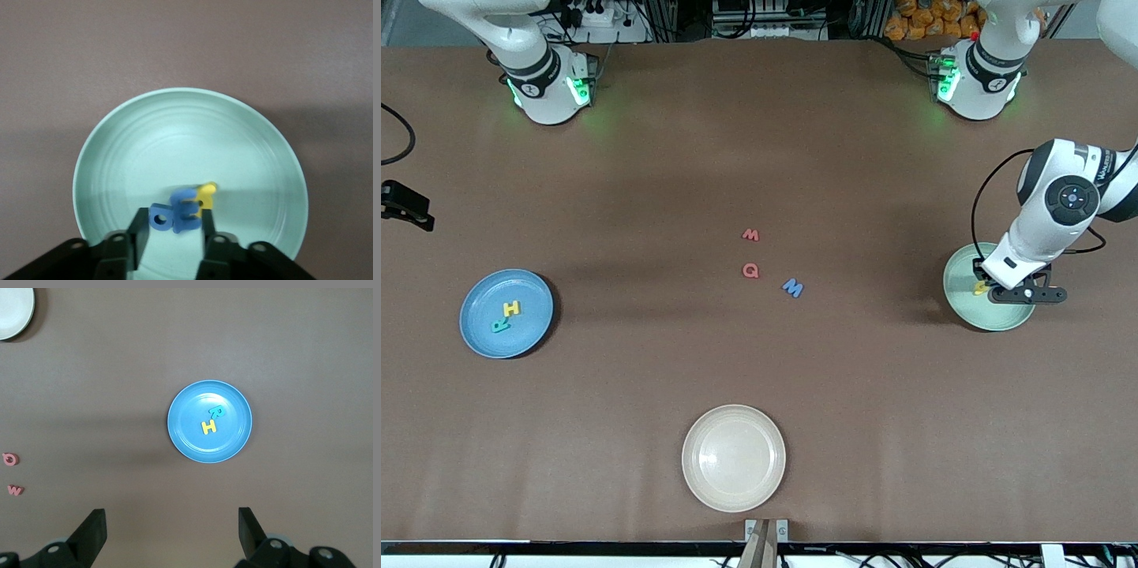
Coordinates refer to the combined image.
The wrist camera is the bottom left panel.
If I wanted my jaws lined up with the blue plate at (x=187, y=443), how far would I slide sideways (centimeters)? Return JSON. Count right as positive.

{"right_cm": 1.4}

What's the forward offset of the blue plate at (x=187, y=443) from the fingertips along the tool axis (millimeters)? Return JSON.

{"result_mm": 389}

